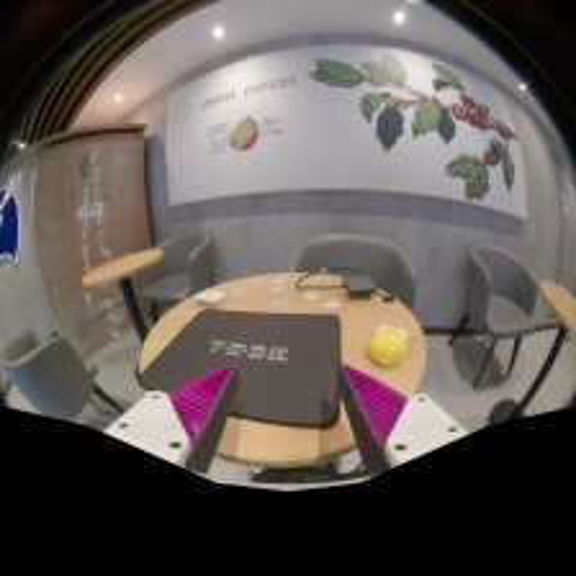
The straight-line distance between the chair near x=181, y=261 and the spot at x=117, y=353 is 105 cm.
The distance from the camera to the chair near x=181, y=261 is 186 cm.
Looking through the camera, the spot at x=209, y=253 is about 167 cm away.
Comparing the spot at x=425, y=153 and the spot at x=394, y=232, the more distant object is the spot at x=394, y=232.
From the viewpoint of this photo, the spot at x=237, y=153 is 137 cm away.
